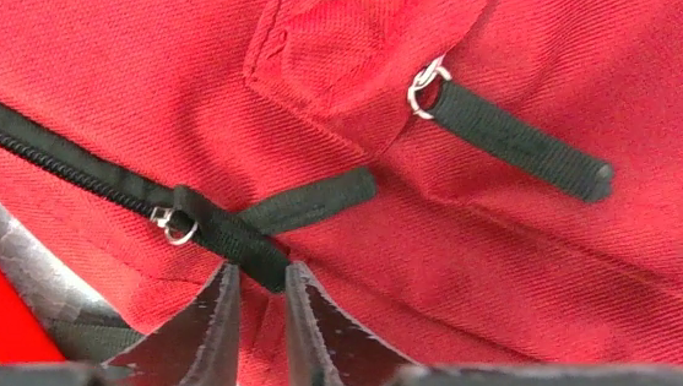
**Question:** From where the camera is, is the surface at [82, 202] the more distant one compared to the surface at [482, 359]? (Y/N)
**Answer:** N

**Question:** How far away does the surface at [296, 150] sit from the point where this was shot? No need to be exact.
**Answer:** 15cm

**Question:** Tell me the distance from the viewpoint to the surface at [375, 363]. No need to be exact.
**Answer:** 8cm

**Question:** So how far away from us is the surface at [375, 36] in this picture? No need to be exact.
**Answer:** 13cm

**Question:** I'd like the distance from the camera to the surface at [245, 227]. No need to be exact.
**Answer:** 14cm

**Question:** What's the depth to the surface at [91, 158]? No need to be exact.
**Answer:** 13cm

